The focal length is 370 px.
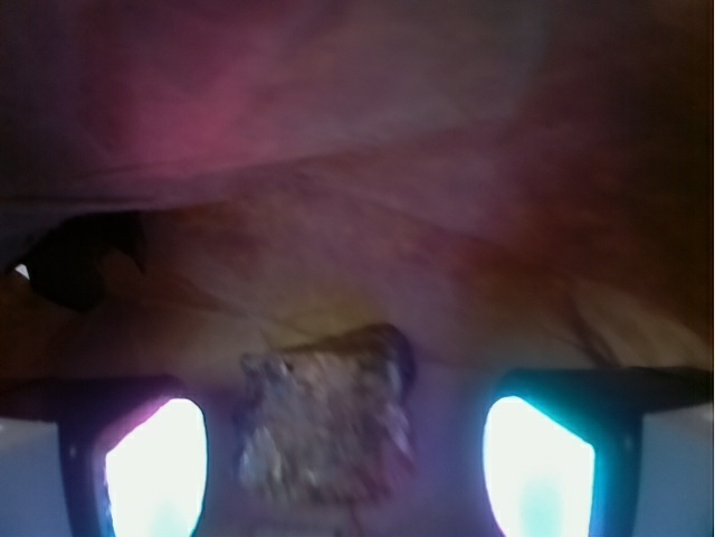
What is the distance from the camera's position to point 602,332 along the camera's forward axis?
0.077m

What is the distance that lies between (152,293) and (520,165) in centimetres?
9.1

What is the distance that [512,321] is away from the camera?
0.265ft

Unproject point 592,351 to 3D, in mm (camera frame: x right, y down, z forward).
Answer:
(56, 17, 78)

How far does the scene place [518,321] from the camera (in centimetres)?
8.1

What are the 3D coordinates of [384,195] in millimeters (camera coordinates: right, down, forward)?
(10, -18, 85)

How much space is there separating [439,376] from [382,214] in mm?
38

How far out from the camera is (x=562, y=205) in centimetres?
7.8

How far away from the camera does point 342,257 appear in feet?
0.283

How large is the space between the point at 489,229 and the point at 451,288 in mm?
16

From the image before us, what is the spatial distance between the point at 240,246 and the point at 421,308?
4.5 centimetres

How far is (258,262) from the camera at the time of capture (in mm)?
89

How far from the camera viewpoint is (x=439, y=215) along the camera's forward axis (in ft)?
0.274

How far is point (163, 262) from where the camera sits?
91mm

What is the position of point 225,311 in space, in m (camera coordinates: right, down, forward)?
(-0.028, 0.009, 0.090)

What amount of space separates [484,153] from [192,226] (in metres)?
0.070

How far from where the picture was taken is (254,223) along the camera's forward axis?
89 millimetres

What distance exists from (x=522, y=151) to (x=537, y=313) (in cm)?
3.6
